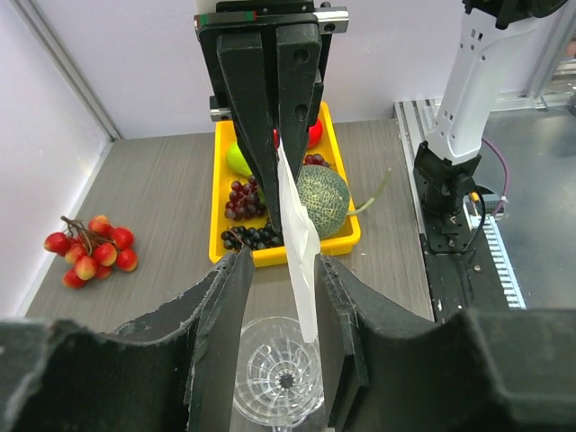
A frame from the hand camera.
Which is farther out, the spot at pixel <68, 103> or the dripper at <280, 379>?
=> The spot at pixel <68, 103>.
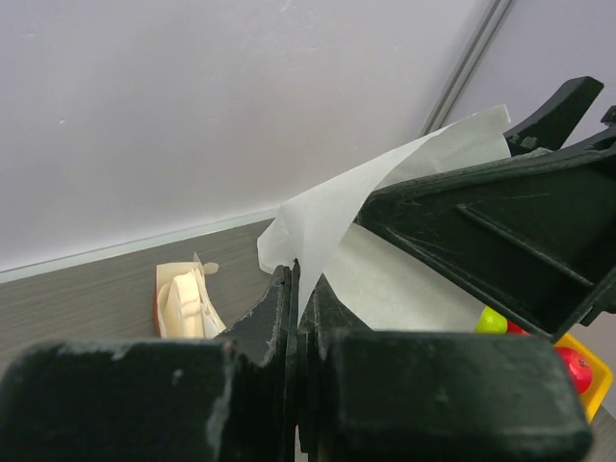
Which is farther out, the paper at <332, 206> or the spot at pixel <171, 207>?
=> The spot at pixel <171, 207>.
